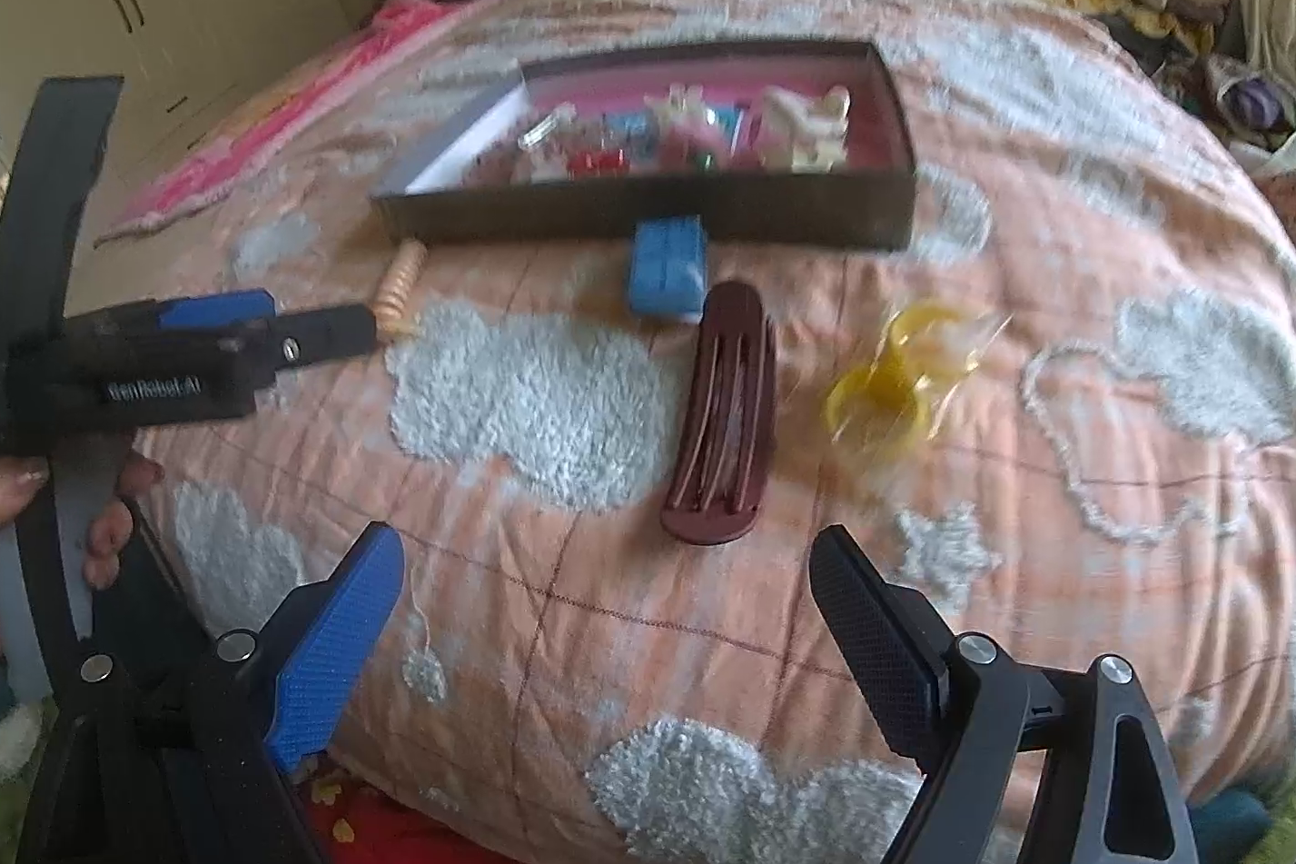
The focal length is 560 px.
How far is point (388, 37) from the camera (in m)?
0.888
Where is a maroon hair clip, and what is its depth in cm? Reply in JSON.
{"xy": [726, 414], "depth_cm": 19.3}
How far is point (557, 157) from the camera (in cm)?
31.4
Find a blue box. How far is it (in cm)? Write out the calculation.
Pixel: (667, 264)
Edge pixels: (628, 270), (707, 270)
Span in the image = 707 - 628 = 79 px
True span ~ 3.2 cm
Depth = focal length * true span / span in the image = 560 * 3.2 / 79 = 22.7 cm
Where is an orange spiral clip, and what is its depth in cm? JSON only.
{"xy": [399, 287], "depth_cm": 27.6}
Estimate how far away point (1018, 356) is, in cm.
17.4
